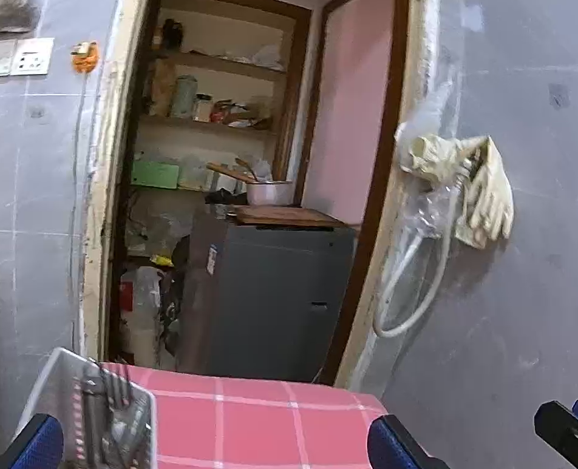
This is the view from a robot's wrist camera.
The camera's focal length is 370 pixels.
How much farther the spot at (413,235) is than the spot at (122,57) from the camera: 18.0 centimeters.
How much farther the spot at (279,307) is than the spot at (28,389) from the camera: 61.3 centimeters.
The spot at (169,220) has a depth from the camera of 199.8 centimeters.
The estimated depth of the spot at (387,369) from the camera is 102.8 centimeters.
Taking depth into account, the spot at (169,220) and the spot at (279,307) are 99.0 centimeters apart.
